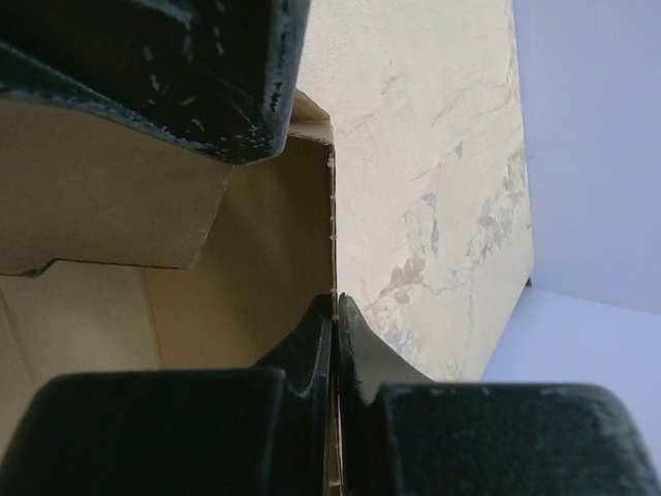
Question: nearer the camera? the spot at column 446, row 320 or the spot at column 113, row 241
Answer: the spot at column 113, row 241

Question: Of the spot at column 508, row 198 and the spot at column 420, row 244, which one is farther from the camera?
Answer: the spot at column 508, row 198

Question: In this picture, how far from the camera is the spot at column 411, row 460?
Answer: approx. 1.2 in

Question: How far does the camera sit from the spot at column 457, row 283?
Answer: approx. 18.3 in

Question: What is the direct line distance between the spot at column 420, row 244 and the spot at column 508, row 198?
Answer: approx. 9.0 in

